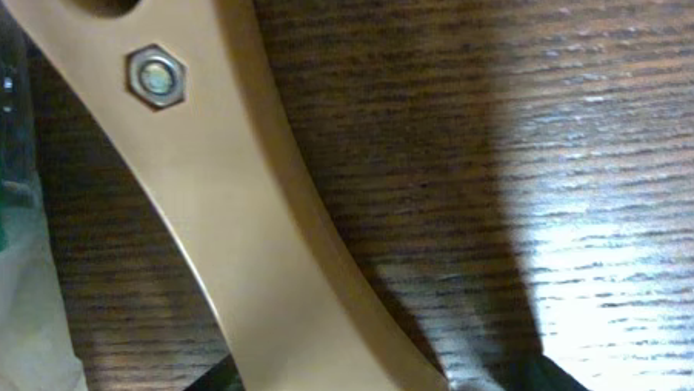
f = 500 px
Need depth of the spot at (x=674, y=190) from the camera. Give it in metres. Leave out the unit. 0.079
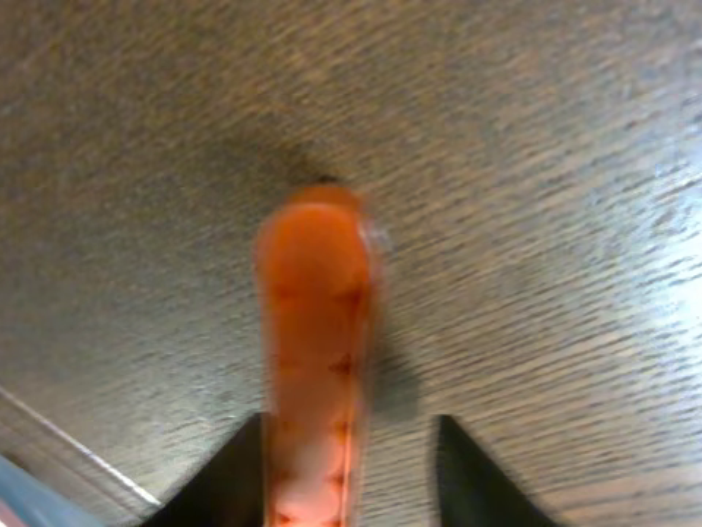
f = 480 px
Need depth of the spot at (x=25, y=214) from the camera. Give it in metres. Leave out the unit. 0.091
